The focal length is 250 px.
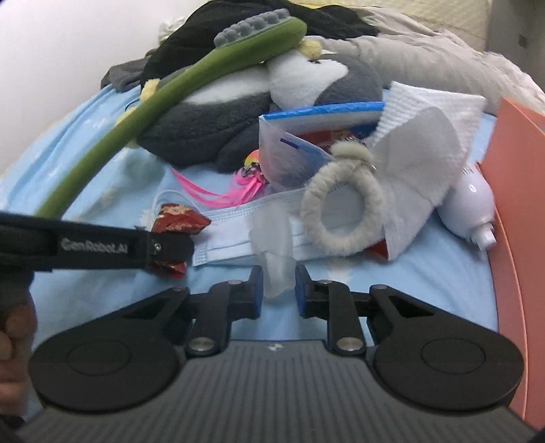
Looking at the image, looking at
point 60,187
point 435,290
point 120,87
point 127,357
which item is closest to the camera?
point 127,357

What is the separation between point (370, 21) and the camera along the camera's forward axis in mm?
649

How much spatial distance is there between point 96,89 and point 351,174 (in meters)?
1.588

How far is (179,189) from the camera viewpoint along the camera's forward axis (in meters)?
0.243

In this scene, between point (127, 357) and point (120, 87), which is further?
point (120, 87)

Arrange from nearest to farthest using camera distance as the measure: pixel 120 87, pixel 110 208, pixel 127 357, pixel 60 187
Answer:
pixel 127 357 < pixel 60 187 < pixel 110 208 < pixel 120 87

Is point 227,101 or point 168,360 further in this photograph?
point 227,101

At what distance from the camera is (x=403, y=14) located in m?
1.112

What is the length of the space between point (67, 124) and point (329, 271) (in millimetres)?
700

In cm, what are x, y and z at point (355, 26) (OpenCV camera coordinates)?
(22.3, -53.2, 55.5)

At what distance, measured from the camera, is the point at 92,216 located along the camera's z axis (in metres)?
0.234

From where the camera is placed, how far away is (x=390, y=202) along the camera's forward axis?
0.541ft

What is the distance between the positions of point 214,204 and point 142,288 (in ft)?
0.331

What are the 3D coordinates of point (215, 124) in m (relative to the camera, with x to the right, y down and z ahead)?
(-0.063, -0.089, 0.241)

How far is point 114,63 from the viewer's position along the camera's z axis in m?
1.126

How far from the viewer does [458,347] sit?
0.045 m

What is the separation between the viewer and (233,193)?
0.778 ft

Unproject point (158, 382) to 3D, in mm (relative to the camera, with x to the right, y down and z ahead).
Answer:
(-26, 37, 41)

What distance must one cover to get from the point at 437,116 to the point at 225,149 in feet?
0.662

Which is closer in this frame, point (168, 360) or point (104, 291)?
point (168, 360)

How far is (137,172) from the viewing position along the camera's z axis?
0.280 m

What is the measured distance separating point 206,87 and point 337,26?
422 mm

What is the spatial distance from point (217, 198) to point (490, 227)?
0.255 m
